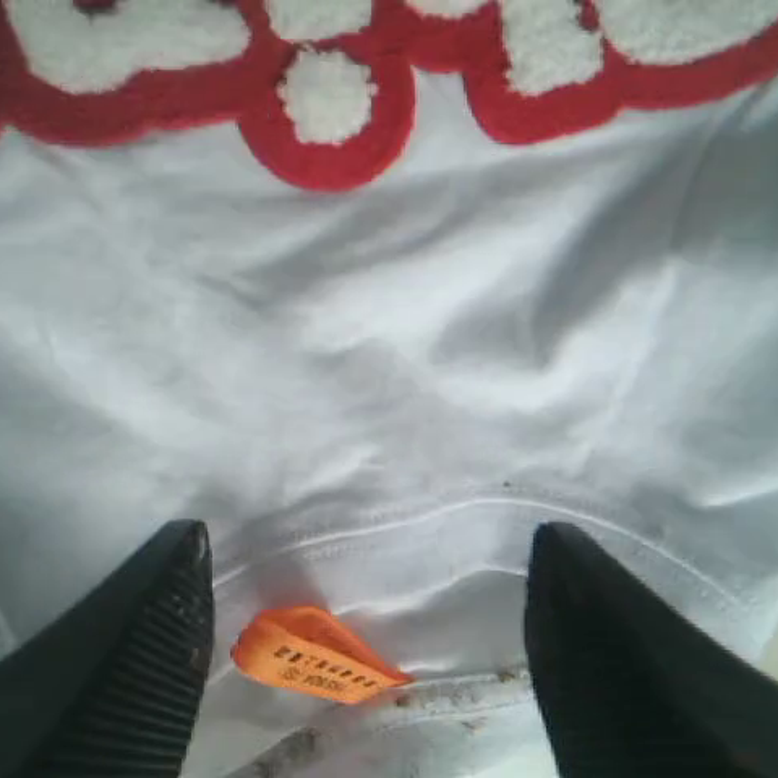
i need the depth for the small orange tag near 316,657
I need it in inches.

Depth: 6.7 in.

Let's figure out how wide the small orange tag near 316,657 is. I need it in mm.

Just about 19 mm.

